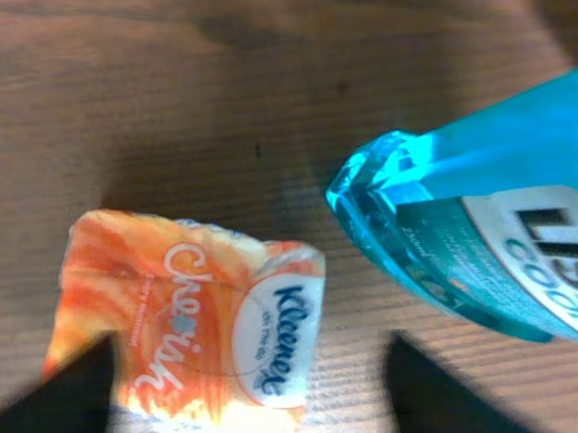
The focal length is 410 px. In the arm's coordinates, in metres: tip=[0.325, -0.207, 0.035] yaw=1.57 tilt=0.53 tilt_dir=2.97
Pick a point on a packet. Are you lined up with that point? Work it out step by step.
Packet: pixel (207, 294)
Spot straight below the gripper: (236, 345)
Offset right in the image ≈ -0.008 m
Offset up in the image ≈ 0.012 m
Image right, in the arm's axes = (cos(yaw), sin(yaw)) = (cos(1.57), sin(1.57)) = (0.001, 1.000)
Image up, in the arm's axes = (-sin(yaw), cos(yaw)) = (-1.000, 0.001)
Move = offset right × image right + offset up × image up = -0.008 × (0.001, 1.000) + 0.012 × (-1.000, 0.001) = (-0.012, -0.008) m
Goal = tip + move = (0.325, -0.207) + (-0.012, -0.008) = (0.313, -0.215) m
Length of the move = √((-0.012)² + (-0.008)²) = 0.014 m
Lined up (within 0.02 m)? 0.014 < 0.02, so yes
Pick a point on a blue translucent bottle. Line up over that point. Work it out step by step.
Blue translucent bottle: pixel (527, 205)
Spot straight below the gripper: (236, 345)
Offset right in the image ≈ 0.041 m
Offset up in the image ≈ 0.033 m
Image right, in the arm's axes = (cos(yaw), sin(yaw)) = (cos(1.57), sin(1.57)) = (0.001, 1.000)
Image up, in the arm's axes = (-sin(yaw), cos(yaw)) = (-1.000, 0.001)
Move = offset right × image right + offset up × image up = 0.041 × (0.001, 1.000) + 0.033 × (-1.000, 0.001) = (-0.033, 0.041) m
Goal = tip + move = (0.325, -0.207) + (-0.033, 0.041) = (0.292, -0.166) m
Length of the move = √((-0.033)² + 0.041²) = 0.053 m
Lined up to begin with (within 0.02 m)? 0.053 ≥ 0.02, so no
